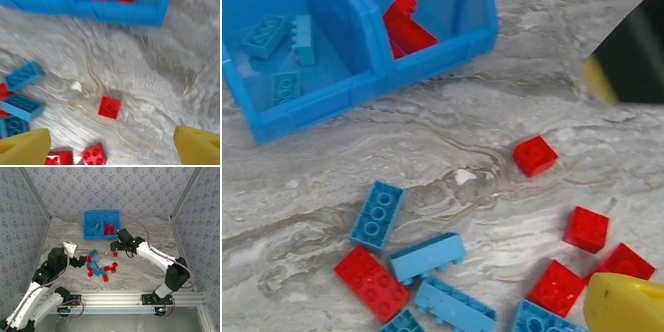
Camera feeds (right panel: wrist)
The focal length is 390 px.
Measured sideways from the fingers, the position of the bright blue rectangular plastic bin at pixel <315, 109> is 8 centimetres to the left.
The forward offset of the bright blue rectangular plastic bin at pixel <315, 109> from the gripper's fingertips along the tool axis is 31 centimetres.
